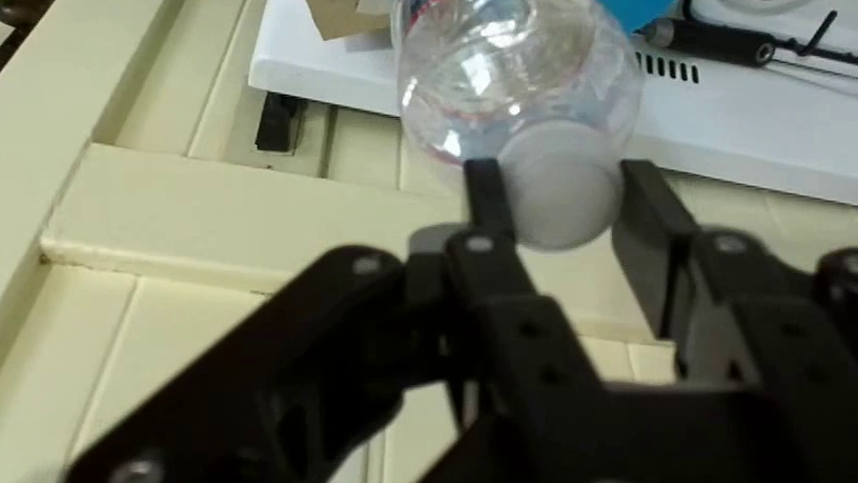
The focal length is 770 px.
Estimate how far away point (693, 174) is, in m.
0.691
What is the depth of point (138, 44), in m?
0.658
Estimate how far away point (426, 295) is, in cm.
12.1
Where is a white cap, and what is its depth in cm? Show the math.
Location: (557, 159)
Edge pixels: (549, 121), (580, 244)
Apparent size = sqrt((580 - 549)**2 + (244 - 121)**2) = 127 px
Physical size ~ 2.7 cm
Distance = focal length * physical size / apparent size = 770 * 2.7 / 127 = 16.4 cm
